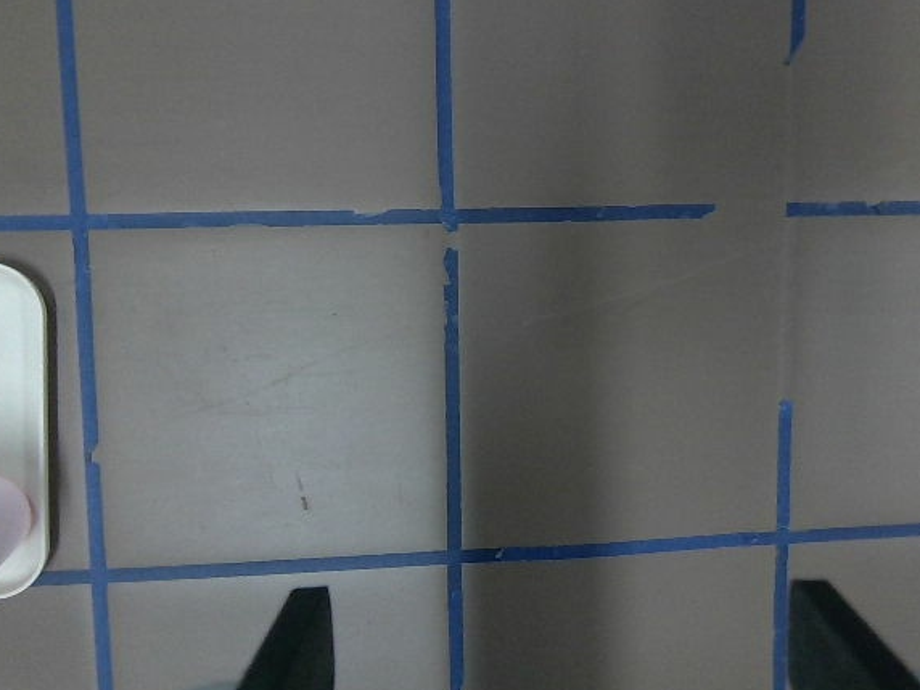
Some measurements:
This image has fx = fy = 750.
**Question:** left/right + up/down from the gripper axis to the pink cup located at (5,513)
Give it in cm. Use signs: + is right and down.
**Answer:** (-32.2, 9.0)

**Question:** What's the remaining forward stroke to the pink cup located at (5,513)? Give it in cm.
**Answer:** 29.2

